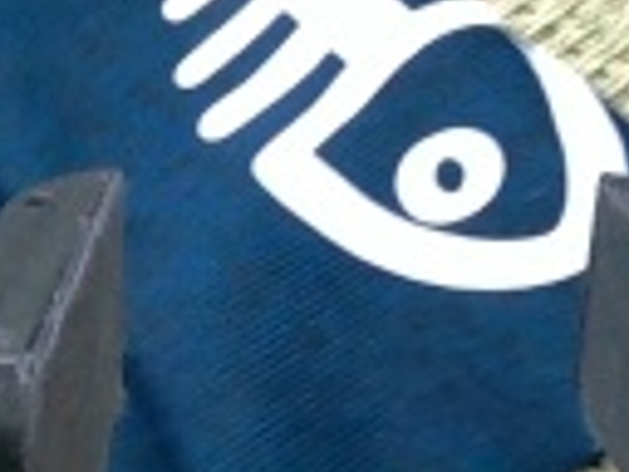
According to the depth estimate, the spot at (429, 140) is 0.232 metres from the camera.
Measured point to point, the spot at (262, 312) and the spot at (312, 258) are 0.016 metres apart.
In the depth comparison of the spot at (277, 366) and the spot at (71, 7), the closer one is the spot at (277, 366).
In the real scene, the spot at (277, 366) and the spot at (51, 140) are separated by 0.082 metres, point to point.
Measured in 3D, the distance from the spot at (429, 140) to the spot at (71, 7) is 0.102 metres.
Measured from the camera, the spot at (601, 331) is 0.100 metres away.
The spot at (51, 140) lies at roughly 0.252 metres from the camera.
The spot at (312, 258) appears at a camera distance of 0.226 metres.
